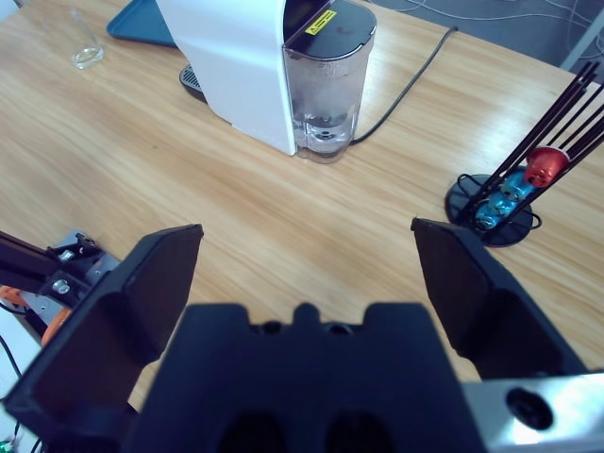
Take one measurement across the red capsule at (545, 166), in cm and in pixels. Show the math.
True size ≈ 2.9 cm
Opposite edges: (530, 153), (555, 175)
Apparent size = sqrt((555 - 530)^2 + (175 - 153)^2) = 33 px
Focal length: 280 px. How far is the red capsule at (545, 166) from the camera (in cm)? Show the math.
Distance = focal length * true size / apparent size = 280 * 2.9 / 33 = 24.6 cm
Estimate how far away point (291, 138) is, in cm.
40.2
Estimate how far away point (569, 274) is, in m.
0.346
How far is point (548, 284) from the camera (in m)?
0.342
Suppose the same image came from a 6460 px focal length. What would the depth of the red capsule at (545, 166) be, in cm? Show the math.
Distance = focal length * true size / apparent size = 6460 * 2.9 / 33 = 567.7 cm
